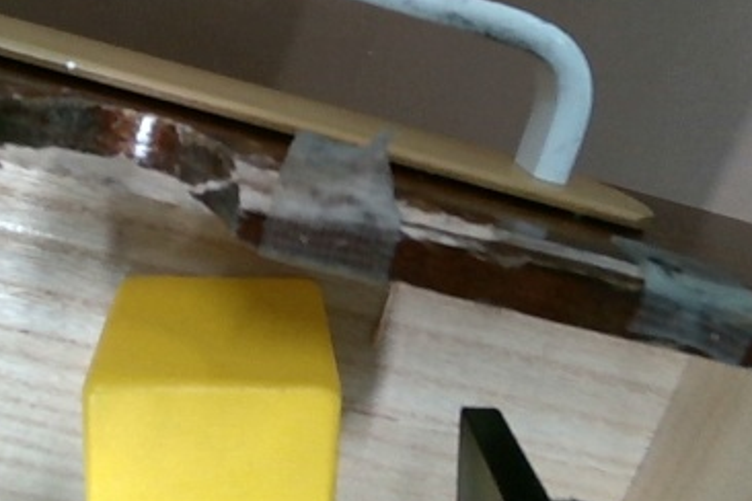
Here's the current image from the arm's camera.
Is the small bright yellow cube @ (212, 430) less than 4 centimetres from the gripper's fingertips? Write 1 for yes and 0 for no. 1
